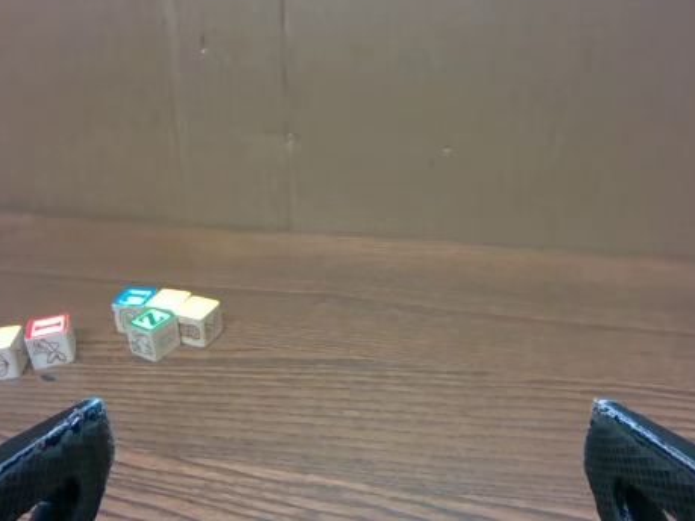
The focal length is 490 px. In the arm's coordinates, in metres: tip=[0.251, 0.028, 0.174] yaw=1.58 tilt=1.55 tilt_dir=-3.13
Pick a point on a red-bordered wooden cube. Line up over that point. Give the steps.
Red-bordered wooden cube: pixel (52, 346)
Where the gripper would land: below the picture
Error right in the picture ≈ -0.238 m
Error up in the picture ≈ 0.247 m
Picture right, in the arm's axes = (cos(yaw), sin(yaw)) = (cos(1.58), sin(1.58)) = (-0.009, 1.000)
Picture up, in the arm's axes = (-sin(yaw), cos(yaw)) = (-1.000, -0.009)
Move = error right × picture right + error up × picture up = -0.238 × (-0.009, 1.000) + 0.247 × (-1.000, -0.009) = (-0.245, -0.240) m
Target = tip + move = (0.251, 0.028) + (-0.245, -0.240) = (0.006, -0.212) m
Distance to move = √((-0.245)² + (-0.240)²) = 0.343 m
Already lined up (within 0.02 m)? 0.343 ≥ 0.02, so no
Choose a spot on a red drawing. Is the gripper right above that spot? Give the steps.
Red drawing: pixel (2, 364)
Where the gripper would land: below the picture
Error right in the picture ≈ -0.270 m
Error up in the picture ≈ 0.230 m
Picture right, in the arm's axes = (cos(yaw), sin(yaw)) = (cos(1.58), sin(1.58)) = (-0.009, 1.000)
Picture up, in the arm's axes = (-sin(yaw), cos(yaw)) = (-1.000, -0.009)
Move = error right × picture right + error up × picture up = -0.270 × (-0.009, 1.000) + 0.230 × (-1.000, -0.009) = (-0.228, -0.272) m
Target = tip + move = (0.251, 0.028) + (-0.228, -0.272) = (0.023, -0.244) m
Distance to move = √((-0.228)² + (-0.272)²) = 0.355 m
Lined up (within 0.02 m)? 0.355 ≥ 0.02, so no
